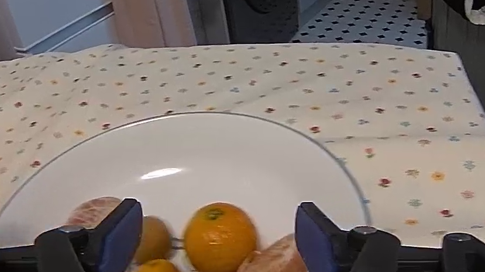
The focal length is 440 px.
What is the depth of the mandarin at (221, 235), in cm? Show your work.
Actual span: about 3.8 cm
Opposite edges: (192, 265), (245, 212)
Span in pixels = sqrt((245 - 192)^2 + (265 - 212)^2) = 75 px
Depth = focal length * actual span / span in pixels = 440 * 3.8 / 75 = 22.3 cm
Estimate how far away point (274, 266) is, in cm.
18.6
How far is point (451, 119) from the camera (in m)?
0.304
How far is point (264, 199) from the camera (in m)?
0.251
